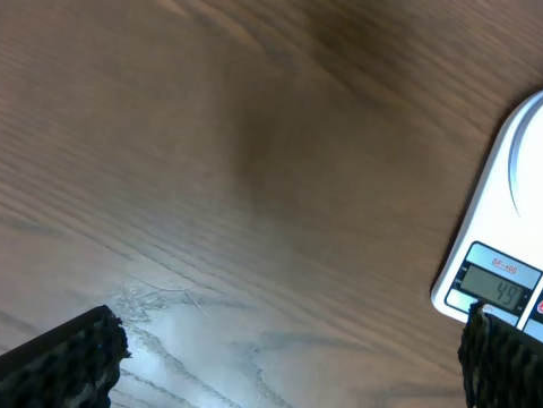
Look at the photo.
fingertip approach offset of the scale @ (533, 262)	16.7 centimeters
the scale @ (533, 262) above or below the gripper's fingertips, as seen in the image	above
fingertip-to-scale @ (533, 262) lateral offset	right: 18.7 centimeters
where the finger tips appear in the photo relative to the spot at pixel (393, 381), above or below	above
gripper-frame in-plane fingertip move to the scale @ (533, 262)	right: 18.7 centimeters, down: 9.4 centimeters
